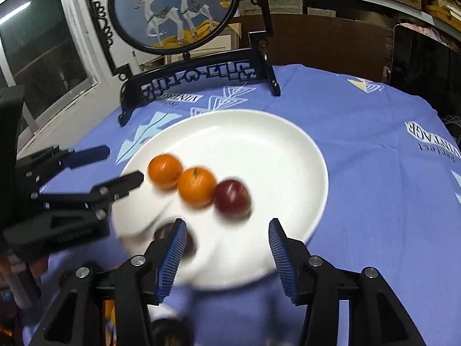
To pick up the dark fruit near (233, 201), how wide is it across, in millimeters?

Roughly 35 millimeters

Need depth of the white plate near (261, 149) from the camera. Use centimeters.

Roughly 27 centimeters

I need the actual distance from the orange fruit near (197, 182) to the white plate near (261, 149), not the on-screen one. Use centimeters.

Roughly 11 centimeters

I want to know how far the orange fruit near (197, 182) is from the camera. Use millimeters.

Roughly 203 millimeters

